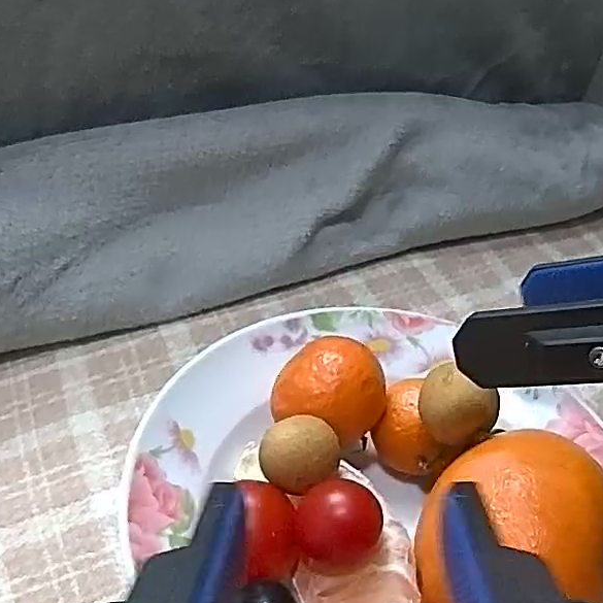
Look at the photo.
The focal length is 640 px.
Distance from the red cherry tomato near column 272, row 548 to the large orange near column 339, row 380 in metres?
Approx. 0.062 m.
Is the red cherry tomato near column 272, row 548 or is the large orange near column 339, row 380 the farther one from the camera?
The large orange.
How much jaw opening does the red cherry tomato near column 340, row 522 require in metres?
Approx. 0.024 m.
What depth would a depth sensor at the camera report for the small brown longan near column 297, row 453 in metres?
Approx. 0.186 m.
